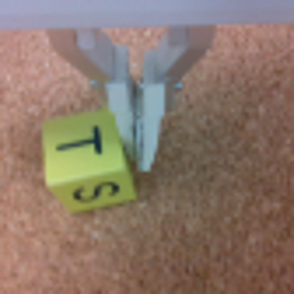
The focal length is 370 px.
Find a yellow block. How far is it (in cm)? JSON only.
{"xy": [85, 166], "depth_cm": 16.0}
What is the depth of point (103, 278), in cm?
17.1
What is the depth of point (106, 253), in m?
0.177
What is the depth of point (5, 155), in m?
0.206
